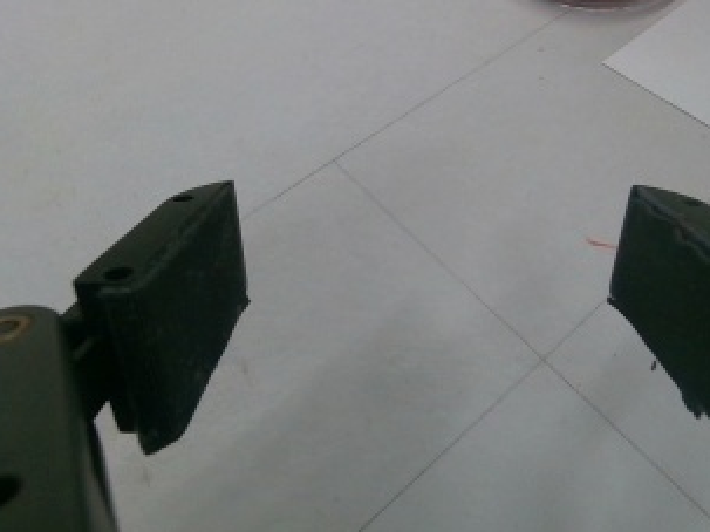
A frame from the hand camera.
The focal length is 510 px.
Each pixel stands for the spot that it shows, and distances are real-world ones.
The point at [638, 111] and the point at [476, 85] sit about 6 centimetres from each other.
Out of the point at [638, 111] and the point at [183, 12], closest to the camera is the point at [638, 111].
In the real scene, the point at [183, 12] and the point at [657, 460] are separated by 24 centimetres, point to point.
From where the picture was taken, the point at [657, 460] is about 11 centimetres away.
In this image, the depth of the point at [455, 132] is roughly 17 centimetres.
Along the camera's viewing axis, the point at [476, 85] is 18 centimetres out.
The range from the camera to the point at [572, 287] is 14 centimetres.
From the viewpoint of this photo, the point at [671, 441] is 11 centimetres away.
